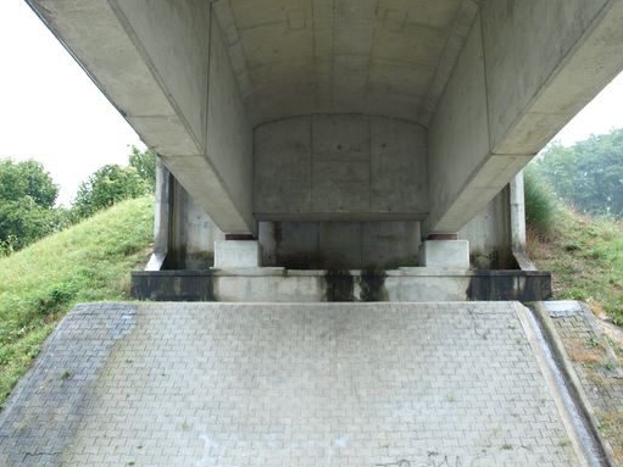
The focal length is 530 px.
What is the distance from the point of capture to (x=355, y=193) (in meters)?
12.2

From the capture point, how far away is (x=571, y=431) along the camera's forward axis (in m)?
8.43

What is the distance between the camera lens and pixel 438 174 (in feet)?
36.6

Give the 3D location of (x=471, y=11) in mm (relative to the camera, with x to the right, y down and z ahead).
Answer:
(2380, -3295, 7882)

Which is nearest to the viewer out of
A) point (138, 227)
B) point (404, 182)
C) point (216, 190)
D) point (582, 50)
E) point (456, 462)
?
point (582, 50)

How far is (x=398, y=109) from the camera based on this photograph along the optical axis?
1174 centimetres

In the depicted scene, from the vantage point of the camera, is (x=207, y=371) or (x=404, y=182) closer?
(x=207, y=371)

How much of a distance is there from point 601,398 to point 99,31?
953 centimetres

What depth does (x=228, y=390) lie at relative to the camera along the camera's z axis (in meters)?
9.59

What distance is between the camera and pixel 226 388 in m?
9.64

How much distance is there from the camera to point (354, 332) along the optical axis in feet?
35.9

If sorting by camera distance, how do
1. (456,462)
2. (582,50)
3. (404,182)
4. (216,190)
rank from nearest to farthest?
(582,50) → (456,462) → (216,190) → (404,182)

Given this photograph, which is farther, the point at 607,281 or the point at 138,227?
the point at 138,227

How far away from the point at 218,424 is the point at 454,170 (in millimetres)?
6156

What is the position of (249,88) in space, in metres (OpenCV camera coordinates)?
(-1.20, -2.83, 10.52)

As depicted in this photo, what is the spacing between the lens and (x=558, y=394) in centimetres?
919

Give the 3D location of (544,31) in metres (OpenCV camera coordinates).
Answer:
(2.46, -2.14, 5.56)

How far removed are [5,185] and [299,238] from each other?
39019mm

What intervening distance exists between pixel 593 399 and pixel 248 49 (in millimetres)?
8649

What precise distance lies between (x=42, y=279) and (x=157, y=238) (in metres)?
3.82

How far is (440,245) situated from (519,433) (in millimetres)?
5432

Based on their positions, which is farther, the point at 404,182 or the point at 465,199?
the point at 404,182

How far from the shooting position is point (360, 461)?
8077 mm
